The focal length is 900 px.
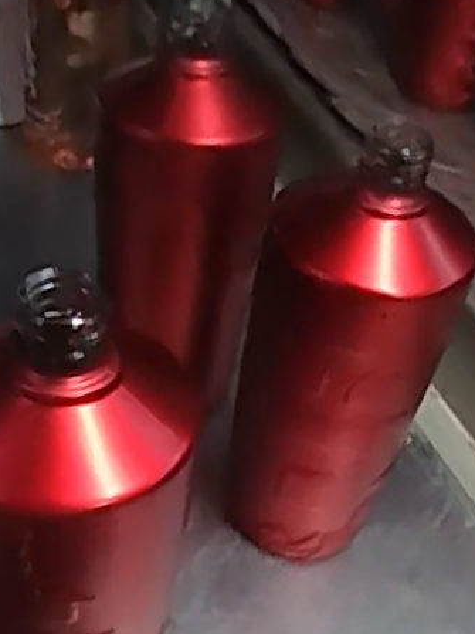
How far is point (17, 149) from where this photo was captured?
0.694m

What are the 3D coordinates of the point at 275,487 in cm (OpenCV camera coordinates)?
(1.8, 8.2, 42.4)

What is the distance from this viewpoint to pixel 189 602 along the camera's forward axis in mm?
411

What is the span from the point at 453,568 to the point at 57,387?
0.290m

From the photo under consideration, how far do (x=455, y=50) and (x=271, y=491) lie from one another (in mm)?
466

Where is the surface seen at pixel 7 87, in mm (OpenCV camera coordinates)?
(-172, -168, 706)

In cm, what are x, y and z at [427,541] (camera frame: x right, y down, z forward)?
(10.1, 11.9, 46.8)

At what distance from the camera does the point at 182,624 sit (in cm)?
40.3

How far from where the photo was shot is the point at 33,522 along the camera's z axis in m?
0.238

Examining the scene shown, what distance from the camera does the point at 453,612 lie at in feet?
1.407

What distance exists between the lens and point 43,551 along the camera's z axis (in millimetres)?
246

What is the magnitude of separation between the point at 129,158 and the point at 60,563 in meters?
0.206

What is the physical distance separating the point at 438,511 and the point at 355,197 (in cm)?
21.0

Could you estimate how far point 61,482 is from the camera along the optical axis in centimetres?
23.6

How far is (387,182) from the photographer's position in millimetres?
341

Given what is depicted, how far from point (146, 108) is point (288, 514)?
19.4cm

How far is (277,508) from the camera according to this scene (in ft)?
1.403
